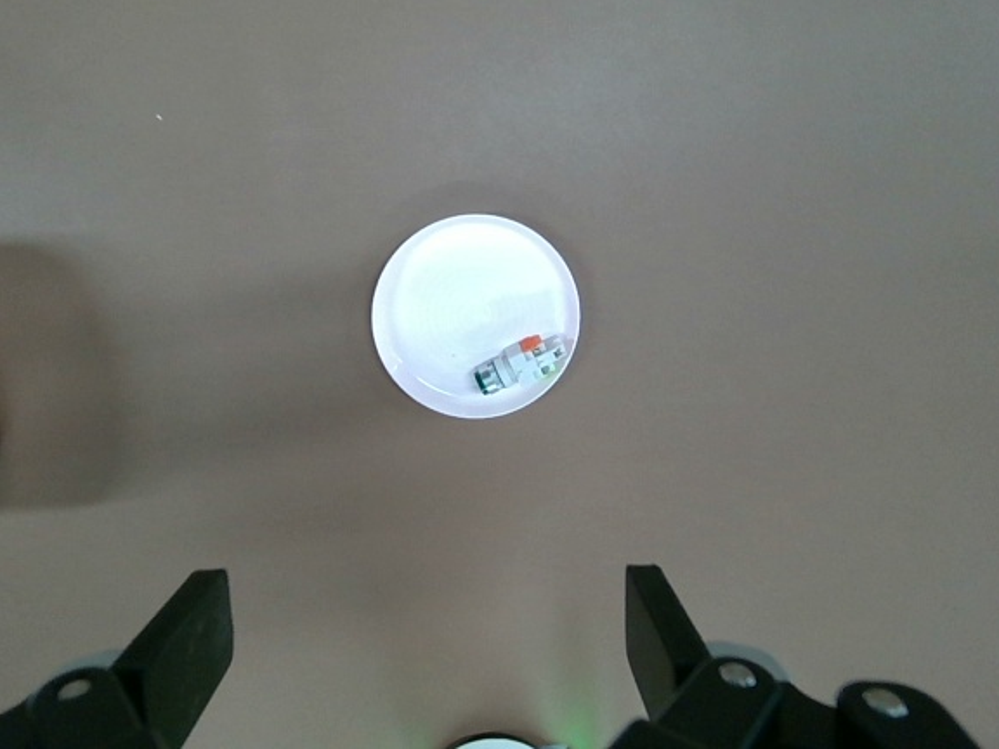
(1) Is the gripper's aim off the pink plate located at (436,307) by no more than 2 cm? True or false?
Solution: false
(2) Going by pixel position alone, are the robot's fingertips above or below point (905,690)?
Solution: above
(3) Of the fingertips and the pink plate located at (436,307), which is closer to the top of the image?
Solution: the pink plate located at (436,307)
